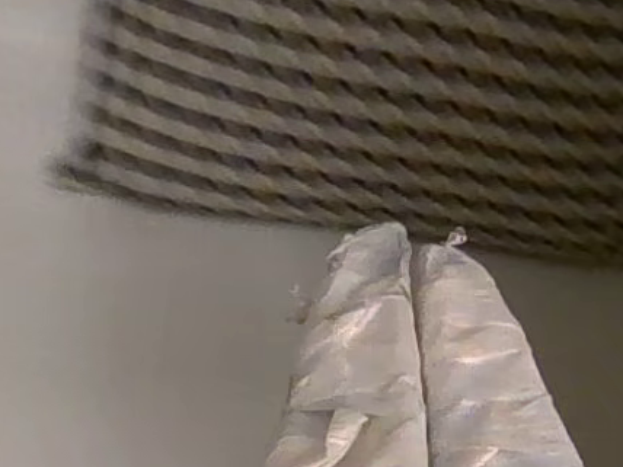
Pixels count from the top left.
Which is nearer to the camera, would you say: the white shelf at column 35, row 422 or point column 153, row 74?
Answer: white shelf at column 35, row 422
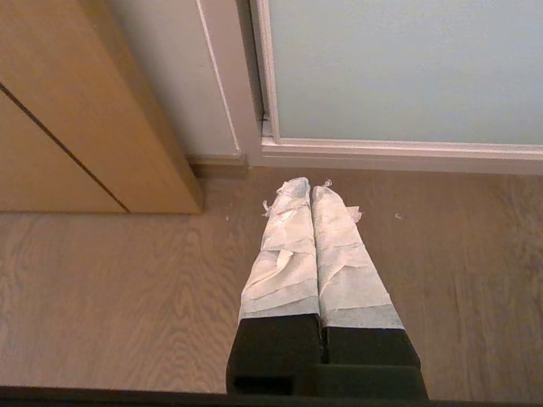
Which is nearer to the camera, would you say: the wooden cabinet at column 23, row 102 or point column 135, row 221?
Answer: wooden cabinet at column 23, row 102
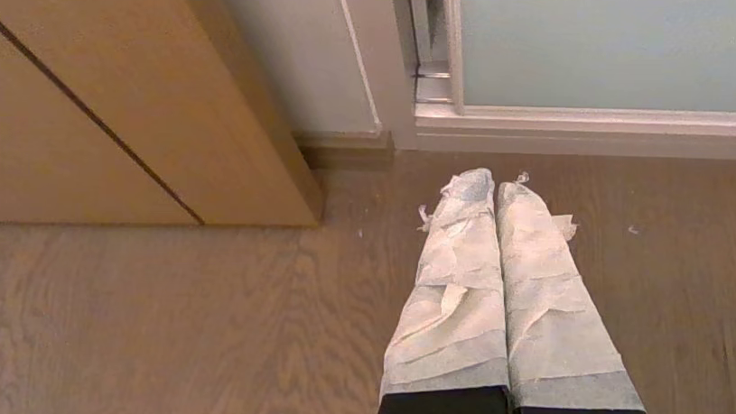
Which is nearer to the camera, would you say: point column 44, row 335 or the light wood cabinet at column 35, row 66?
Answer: light wood cabinet at column 35, row 66
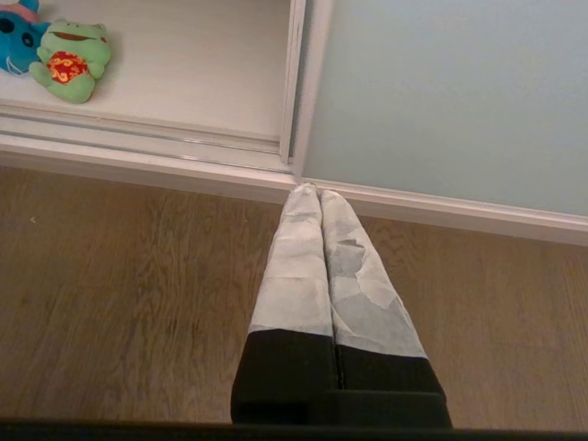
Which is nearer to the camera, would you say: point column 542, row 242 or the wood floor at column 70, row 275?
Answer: wood floor at column 70, row 275
